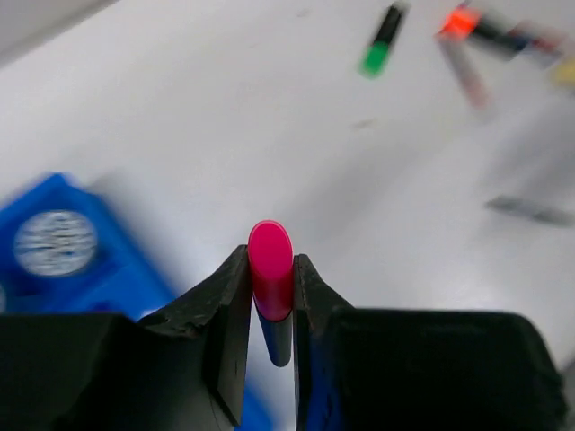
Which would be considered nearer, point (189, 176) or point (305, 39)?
point (189, 176)

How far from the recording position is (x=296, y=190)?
1.394 feet

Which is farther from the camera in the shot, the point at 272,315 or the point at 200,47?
the point at 200,47

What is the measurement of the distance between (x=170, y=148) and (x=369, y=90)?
25.9 centimetres

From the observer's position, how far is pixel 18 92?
1.349 ft

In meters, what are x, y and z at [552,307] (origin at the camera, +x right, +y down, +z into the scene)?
(0.330, 0.111, 0.434)

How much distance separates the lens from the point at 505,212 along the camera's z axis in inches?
17.46

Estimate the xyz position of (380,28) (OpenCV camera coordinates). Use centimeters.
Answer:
(12.0, -24.6, 45.1)

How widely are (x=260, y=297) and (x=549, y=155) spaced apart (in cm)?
49.5

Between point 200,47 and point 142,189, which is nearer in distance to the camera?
point 142,189

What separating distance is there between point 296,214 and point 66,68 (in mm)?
327

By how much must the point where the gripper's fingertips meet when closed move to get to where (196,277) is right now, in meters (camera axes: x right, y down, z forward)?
(-0.098, 0.051, 0.253)

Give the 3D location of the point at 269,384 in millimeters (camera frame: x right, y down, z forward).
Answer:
(-21, 187, 395)

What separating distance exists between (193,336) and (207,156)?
399 millimetres

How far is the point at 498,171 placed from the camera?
1.475 ft

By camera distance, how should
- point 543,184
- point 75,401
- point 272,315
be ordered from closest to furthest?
point 75,401 → point 272,315 → point 543,184

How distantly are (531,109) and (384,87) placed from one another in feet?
0.660

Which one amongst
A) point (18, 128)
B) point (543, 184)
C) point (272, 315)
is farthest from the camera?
point (543, 184)

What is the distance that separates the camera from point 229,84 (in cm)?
43.4

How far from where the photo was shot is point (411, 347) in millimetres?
32

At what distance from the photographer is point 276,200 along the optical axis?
421 millimetres

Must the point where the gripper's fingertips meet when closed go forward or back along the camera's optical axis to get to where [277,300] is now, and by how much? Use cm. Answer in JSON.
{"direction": "back", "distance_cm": 1.9}

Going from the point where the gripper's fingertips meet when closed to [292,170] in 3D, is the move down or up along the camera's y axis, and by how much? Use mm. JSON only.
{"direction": "up", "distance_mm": 75}

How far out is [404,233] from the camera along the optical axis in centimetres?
43.0

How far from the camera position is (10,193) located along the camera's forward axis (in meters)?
0.397

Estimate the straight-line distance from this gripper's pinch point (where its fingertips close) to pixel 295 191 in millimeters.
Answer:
280

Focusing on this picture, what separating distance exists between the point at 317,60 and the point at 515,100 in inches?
10.57
